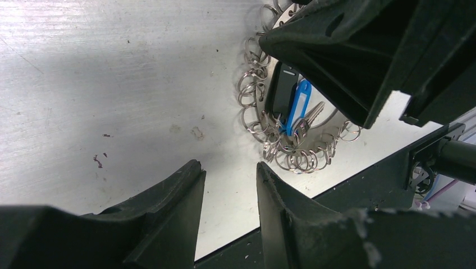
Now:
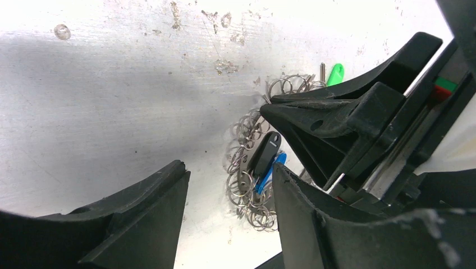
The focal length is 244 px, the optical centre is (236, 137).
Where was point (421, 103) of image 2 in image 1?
moved
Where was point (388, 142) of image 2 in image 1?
moved
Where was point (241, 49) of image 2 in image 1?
out of view
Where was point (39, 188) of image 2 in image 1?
[17, 76]
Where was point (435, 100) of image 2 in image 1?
moved
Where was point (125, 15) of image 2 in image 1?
out of view
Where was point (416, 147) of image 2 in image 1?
moved
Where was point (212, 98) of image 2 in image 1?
out of view
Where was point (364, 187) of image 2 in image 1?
moved
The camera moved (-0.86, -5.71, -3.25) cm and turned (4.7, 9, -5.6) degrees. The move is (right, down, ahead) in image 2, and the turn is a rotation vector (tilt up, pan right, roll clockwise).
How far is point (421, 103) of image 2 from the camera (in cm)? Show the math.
In image 1: it moved, so can't triangulate
Depth by eye ≈ 8.7 cm
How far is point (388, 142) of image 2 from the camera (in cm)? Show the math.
In image 1: it moved, so can't triangulate
Depth by eye ≈ 8.3 cm
